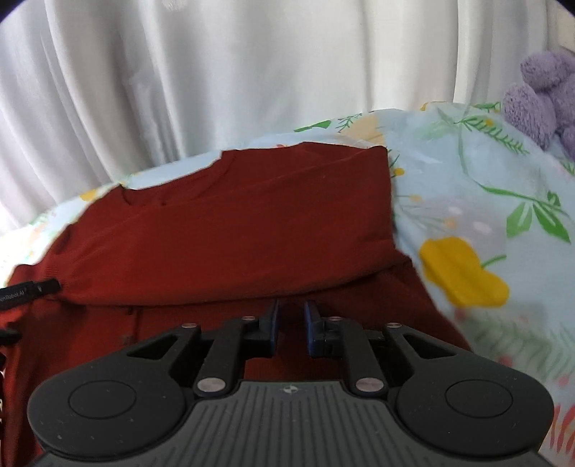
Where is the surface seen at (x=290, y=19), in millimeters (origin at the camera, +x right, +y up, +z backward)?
(-2, 313, -277)

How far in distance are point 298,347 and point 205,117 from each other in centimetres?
37.2

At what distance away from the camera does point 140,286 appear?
0.183 m

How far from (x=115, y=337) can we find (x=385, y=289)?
202 millimetres

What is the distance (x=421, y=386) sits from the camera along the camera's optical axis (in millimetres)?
52

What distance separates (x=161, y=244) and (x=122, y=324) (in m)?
0.076

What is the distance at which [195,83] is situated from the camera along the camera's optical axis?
326 millimetres

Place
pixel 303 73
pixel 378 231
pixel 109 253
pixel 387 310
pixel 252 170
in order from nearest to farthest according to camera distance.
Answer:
pixel 387 310, pixel 378 231, pixel 109 253, pixel 252 170, pixel 303 73

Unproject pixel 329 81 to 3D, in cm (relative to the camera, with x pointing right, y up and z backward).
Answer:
(5.8, 25.4, -35.9)

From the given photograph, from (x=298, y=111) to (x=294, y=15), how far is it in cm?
16.2

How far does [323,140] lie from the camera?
1.014 ft

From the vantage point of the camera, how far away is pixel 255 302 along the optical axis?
174 millimetres

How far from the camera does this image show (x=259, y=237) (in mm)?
200

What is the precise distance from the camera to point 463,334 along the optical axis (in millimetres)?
131

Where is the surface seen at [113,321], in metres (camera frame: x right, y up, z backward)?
(-0.146, -0.063, -0.176)

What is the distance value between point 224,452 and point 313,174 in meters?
0.230

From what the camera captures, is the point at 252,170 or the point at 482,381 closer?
the point at 482,381

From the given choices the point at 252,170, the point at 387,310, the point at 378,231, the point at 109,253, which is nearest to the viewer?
the point at 387,310

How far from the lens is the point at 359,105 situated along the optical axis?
0.396 meters

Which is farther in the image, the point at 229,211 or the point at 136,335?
the point at 229,211

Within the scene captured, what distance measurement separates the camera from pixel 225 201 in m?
0.241

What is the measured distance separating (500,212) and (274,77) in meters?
0.346

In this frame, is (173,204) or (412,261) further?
(173,204)
